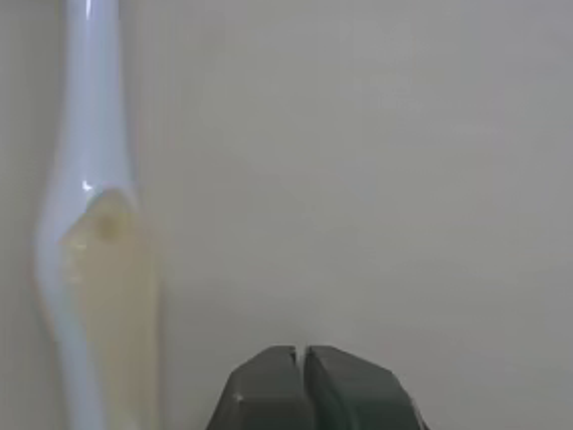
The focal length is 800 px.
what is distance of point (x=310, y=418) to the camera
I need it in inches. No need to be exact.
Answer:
3 inches.
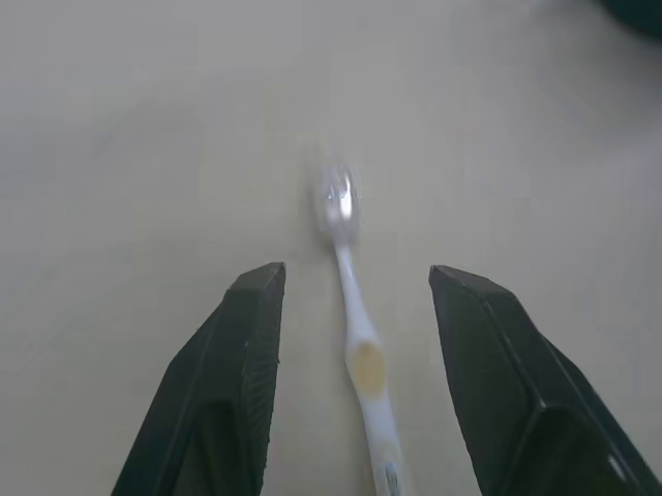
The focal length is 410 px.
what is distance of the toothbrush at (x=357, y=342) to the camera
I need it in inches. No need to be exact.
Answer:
5 inches.
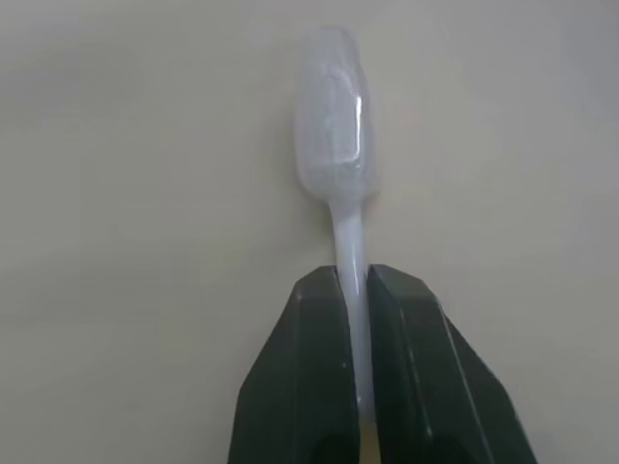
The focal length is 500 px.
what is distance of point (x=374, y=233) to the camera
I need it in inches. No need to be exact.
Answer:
4 inches.
